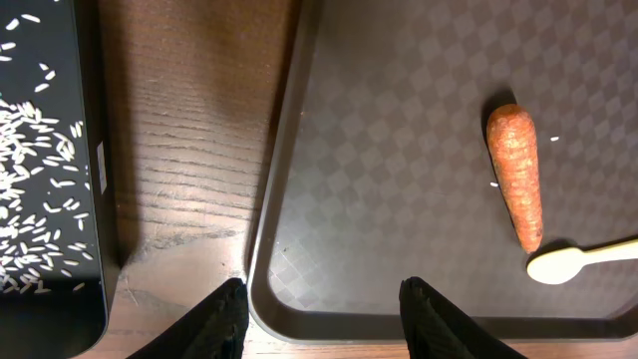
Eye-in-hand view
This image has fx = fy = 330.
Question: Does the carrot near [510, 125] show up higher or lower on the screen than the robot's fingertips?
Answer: higher

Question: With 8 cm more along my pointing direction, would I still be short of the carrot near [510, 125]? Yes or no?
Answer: yes

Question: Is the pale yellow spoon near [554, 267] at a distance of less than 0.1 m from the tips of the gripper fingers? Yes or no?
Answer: no

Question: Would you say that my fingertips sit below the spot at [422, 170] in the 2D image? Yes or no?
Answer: yes

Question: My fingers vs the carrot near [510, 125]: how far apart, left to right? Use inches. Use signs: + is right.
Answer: 4.4

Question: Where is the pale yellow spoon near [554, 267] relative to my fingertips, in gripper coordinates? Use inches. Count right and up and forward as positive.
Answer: 7.7, -4.4, 5.4

